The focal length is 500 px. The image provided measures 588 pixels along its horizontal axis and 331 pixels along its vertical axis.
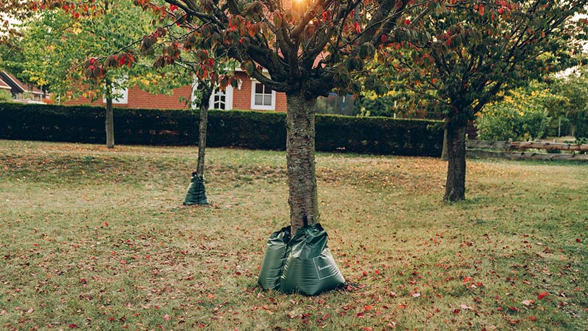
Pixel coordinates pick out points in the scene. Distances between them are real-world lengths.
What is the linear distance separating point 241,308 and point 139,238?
334cm

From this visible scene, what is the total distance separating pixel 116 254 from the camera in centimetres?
687

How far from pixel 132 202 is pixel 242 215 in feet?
8.30

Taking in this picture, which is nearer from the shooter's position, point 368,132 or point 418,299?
point 418,299

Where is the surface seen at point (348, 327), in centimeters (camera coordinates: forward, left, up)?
(445, -48, -145)

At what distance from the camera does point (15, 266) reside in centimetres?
613

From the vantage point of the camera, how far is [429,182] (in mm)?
13391

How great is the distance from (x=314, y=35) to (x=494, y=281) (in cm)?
323

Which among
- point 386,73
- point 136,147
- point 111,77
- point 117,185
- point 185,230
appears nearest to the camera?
point 185,230

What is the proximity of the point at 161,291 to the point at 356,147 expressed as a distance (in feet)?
47.7

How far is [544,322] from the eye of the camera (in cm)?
430

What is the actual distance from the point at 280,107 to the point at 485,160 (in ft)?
30.5

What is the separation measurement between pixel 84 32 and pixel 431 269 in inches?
530

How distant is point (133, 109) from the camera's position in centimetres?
1917

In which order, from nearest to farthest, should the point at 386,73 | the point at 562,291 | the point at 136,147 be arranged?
the point at 562,291, the point at 386,73, the point at 136,147

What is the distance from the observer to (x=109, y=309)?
16.4 ft

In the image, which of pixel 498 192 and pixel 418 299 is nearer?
pixel 418 299

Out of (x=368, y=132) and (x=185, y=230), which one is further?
(x=368, y=132)

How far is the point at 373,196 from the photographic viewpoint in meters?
12.0

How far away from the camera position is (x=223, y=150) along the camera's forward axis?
17906 mm

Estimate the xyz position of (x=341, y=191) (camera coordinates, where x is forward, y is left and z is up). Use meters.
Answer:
(12.55, -1.20, -0.65)

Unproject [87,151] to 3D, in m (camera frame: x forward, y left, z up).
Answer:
(16.23, 6.75, 0.47)

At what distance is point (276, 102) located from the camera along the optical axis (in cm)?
2314
